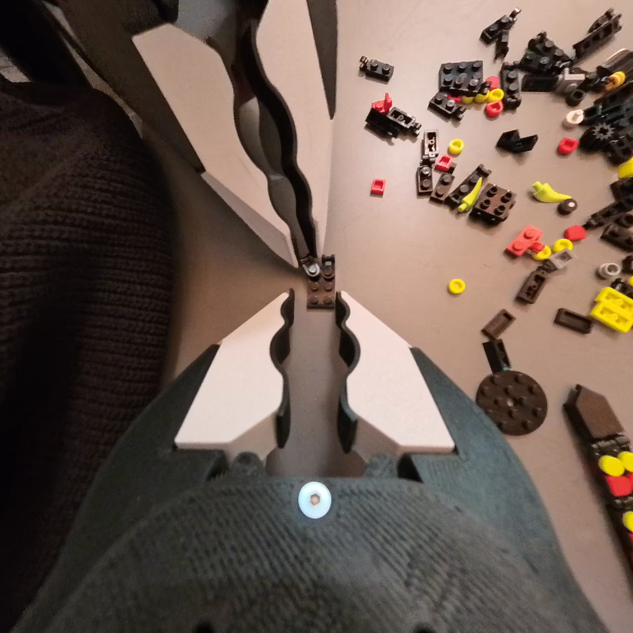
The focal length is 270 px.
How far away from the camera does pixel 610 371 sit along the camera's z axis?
0.133m

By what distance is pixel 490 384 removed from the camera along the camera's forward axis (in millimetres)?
138

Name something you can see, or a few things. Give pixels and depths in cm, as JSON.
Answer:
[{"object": "small black studded plate", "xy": [321, 291], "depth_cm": 15.7}]

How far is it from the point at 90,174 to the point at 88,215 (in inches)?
0.84

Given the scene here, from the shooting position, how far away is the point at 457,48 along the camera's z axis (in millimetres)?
168

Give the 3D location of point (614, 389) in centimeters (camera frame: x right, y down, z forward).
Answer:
(14.8, 3.6, 13.2)

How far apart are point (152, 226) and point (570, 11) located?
280 millimetres

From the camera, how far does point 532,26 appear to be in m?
0.163

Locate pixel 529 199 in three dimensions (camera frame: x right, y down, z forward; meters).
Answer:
(0.120, -0.066, 0.150)

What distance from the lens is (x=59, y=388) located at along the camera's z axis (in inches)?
4.72

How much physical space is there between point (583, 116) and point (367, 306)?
16.1 cm

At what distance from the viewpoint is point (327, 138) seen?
12.2 cm

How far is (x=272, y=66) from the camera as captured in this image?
102 millimetres

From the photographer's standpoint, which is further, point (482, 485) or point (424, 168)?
point (424, 168)

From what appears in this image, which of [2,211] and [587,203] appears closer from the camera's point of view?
[2,211]

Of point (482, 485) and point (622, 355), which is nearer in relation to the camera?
point (482, 485)

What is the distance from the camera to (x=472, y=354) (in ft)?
0.470

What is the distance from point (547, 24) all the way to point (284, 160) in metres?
0.191
